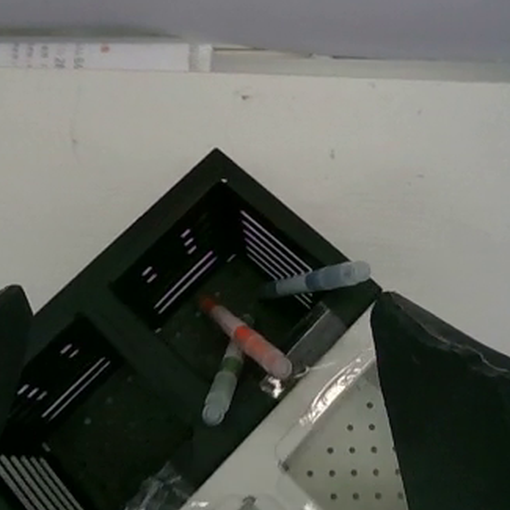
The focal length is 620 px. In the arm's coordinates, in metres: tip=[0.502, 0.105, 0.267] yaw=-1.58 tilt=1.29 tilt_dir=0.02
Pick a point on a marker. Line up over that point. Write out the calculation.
Marker: at (344, 275)
Spot straight below the gripper: (234, 386)
Error right in the picture ≈ 0.046 m
Error up in the picture ≈ 0.040 m
Picture right, in the arm's axes = (cos(yaw), sin(yaw)) = (cos(-1.58), sin(-1.58)) = (-0.009, -1.000)
Picture up, in the arm's axes = (-sin(yaw), cos(yaw)) = (1.000, -0.009)
Move = error right × picture right + error up × picture up = 0.046 × (-0.009, -1.000) + 0.040 × (1.000, -0.009) = (0.040, -0.046) m
Goal = tip + move = (0.502, 0.105) + (0.040, -0.046) = (0.542, 0.059) m
Length of the move = √(0.040² + (-0.046)²) = 0.061 m
Lined up before moving (within 0.02 m)? 0.061 ≥ 0.02, so no
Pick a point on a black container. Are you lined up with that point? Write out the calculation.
Black container: at (124, 353)
Spot straight below the gripper: (234, 386)
Error right in the picture ≈ -0.049 m
Error up in the picture ≈ 0.017 m
Picture right, in the arm's axes = (cos(yaw), sin(yaw)) = (cos(-1.58), sin(-1.58)) = (-0.009, -1.000)
Picture up, in the arm's axes = (-sin(yaw), cos(yaw)) = (1.000, -0.009)
Move = error right × picture right + error up × picture up = -0.049 × (-0.009, -1.000) + 0.017 × (1.000, -0.009) = (0.017, 0.049) m
Goal = tip + move = (0.502, 0.105) + (0.017, 0.049) = (0.519, 0.154) m
Length of the move = √(0.017² + 0.049²) = 0.052 m
Lined up (within 0.02 m)? 0.052 ≥ 0.02, so no
